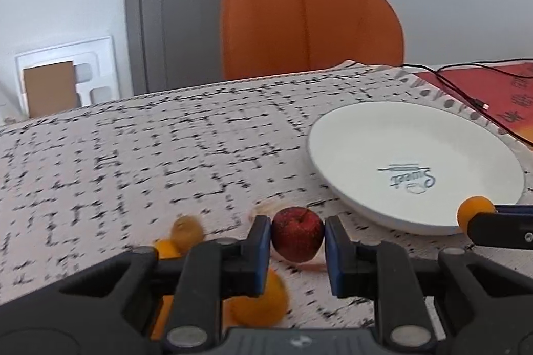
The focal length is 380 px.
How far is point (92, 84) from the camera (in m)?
1.501
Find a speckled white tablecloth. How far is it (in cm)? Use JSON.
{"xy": [99, 162], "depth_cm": 34.7}
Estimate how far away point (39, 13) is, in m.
1.274
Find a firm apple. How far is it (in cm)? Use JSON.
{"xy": [297, 234], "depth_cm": 13.5}
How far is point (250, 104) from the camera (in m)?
0.472
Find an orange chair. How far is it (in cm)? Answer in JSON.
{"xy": [309, 19], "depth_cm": 87.0}
